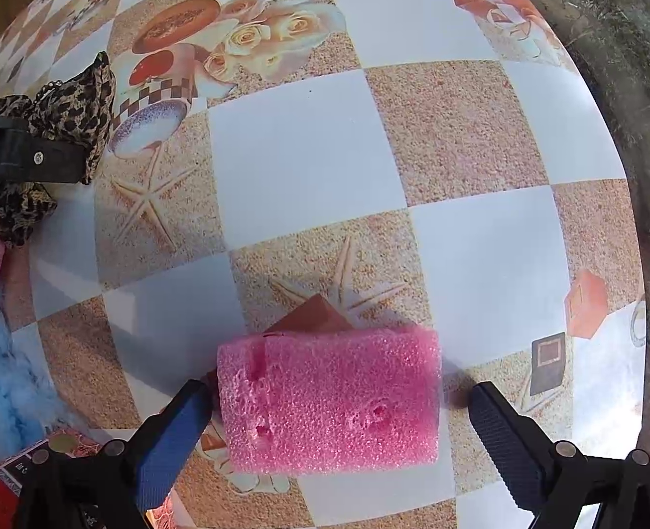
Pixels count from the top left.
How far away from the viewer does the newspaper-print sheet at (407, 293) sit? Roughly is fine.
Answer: not visible
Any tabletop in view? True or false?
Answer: true
